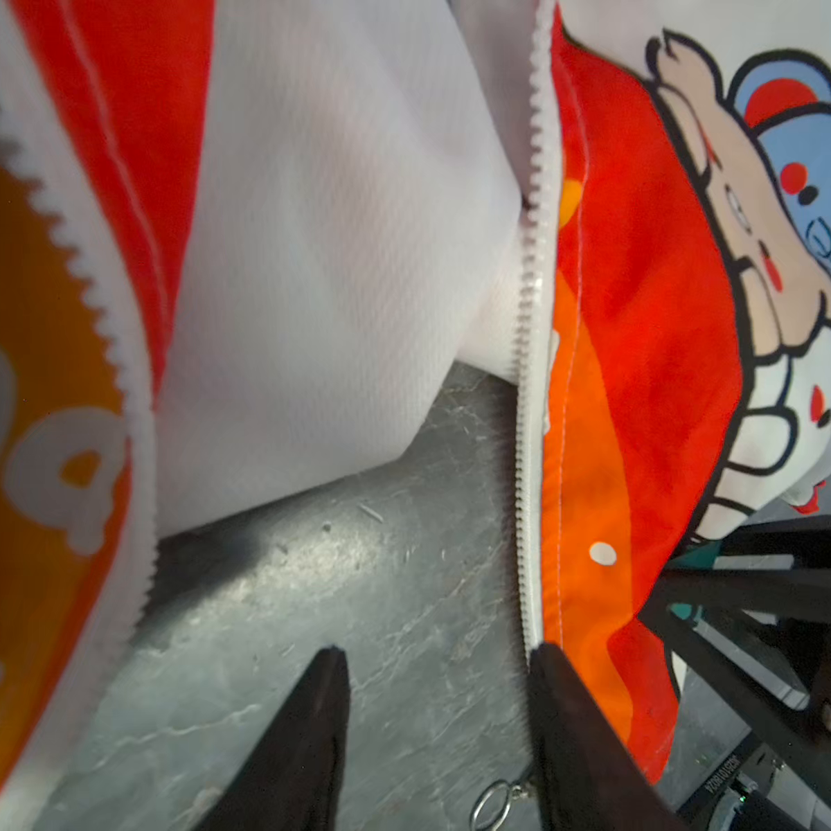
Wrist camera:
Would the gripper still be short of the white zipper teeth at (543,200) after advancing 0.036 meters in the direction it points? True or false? True.
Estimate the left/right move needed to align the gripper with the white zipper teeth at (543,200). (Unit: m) 0.027 meters right.
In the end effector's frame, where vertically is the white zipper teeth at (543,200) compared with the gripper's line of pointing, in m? 0.080 meters up.
